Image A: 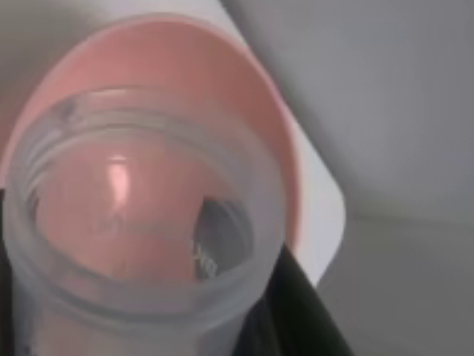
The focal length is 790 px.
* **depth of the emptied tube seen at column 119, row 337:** 9.8 centimeters
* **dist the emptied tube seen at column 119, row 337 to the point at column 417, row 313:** 52.6 centimeters
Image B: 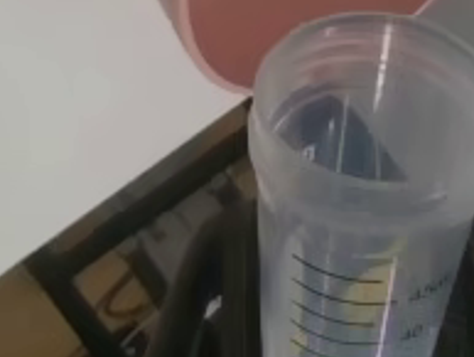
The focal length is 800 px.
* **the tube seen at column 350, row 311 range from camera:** 11.3 centimeters
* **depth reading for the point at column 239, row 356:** 10.0 centimeters
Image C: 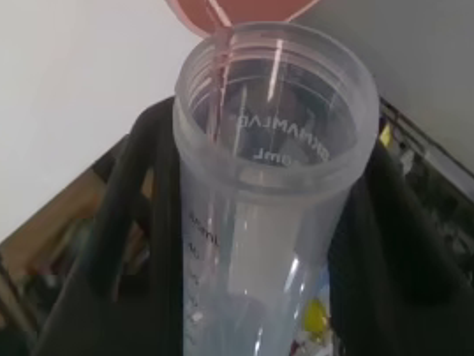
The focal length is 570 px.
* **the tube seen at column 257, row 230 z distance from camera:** 10.0 centimeters
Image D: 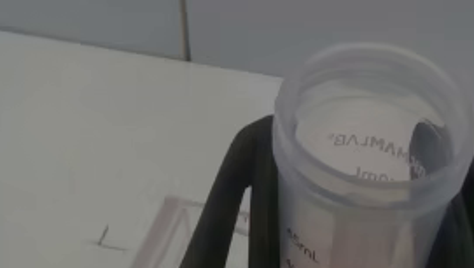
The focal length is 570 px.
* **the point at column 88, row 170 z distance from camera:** 31.4 centimeters
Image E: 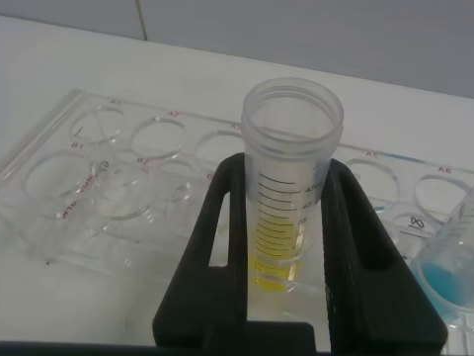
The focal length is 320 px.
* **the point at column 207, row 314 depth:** 7.0 centimeters
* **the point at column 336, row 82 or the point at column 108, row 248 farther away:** the point at column 336, row 82
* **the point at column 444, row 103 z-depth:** 29.6 centimeters
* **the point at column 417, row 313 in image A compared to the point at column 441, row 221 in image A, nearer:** the point at column 441, row 221 in image A
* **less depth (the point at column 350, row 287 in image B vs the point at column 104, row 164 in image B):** the point at column 350, row 287 in image B
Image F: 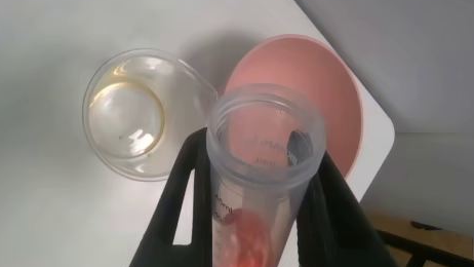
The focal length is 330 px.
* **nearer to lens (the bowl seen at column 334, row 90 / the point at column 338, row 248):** the point at column 338, row 248
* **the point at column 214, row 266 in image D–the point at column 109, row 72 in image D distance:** 31.0 centimeters
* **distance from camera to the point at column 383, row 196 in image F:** 72.3 centimeters
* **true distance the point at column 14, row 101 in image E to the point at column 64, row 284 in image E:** 20.0 centimeters
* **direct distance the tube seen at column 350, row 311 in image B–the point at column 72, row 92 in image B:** 23.9 centimeters
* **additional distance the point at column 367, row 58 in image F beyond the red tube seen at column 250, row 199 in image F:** 28.7 centimeters
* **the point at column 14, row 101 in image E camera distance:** 30.4 centimeters
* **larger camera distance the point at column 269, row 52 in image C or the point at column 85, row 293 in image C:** the point at column 269, row 52 in image C
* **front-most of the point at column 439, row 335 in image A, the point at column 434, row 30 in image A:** the point at column 434, row 30 in image A
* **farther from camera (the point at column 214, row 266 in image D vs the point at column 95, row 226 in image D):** the point at column 95, row 226 in image D
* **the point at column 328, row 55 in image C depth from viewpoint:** 10.9 centimeters
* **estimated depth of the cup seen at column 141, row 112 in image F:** 29.7 centimeters
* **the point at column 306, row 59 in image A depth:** 40.8 centimeters
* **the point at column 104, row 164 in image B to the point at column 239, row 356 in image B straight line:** 29.2 centimeters
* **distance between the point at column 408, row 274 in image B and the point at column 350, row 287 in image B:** 0.8 centimeters
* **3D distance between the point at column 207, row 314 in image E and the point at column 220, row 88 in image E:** 26.9 centimeters
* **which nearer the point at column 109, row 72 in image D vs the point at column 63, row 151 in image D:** the point at column 63, row 151 in image D
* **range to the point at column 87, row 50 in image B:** 32.0 centimeters
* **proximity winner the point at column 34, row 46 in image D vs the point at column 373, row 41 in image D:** the point at column 373, row 41 in image D
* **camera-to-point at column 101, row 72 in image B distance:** 33.5 centimeters
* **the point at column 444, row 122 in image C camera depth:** 63.2 centimeters
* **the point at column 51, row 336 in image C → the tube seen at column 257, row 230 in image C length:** 4.0 centimeters
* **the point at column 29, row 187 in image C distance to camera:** 35.5 centimeters
